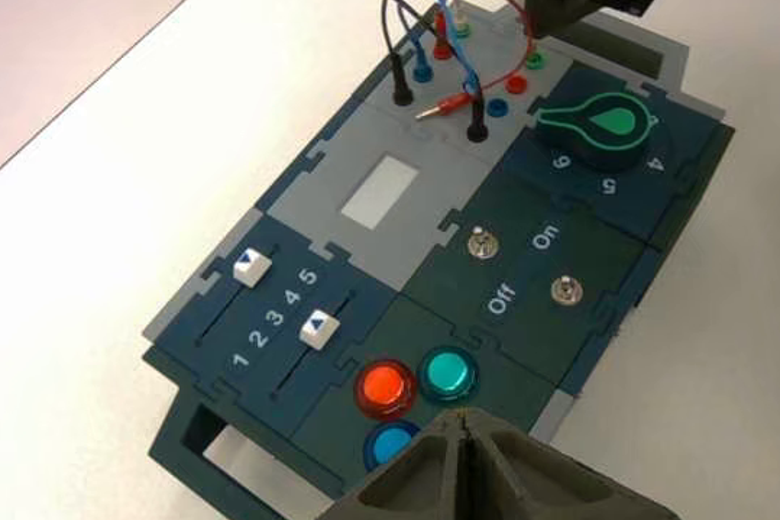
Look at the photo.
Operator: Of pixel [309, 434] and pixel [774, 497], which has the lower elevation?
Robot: Pixel [774, 497].
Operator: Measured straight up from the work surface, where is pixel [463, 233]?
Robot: About 0.087 m.
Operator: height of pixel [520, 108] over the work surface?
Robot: About 0.086 m.
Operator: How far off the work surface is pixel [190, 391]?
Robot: About 0.086 m.
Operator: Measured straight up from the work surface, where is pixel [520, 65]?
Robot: About 0.087 m.
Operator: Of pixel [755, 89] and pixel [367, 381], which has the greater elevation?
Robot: Pixel [367, 381].
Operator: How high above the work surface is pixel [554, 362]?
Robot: About 0.086 m.
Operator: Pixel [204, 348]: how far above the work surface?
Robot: About 0.087 m.
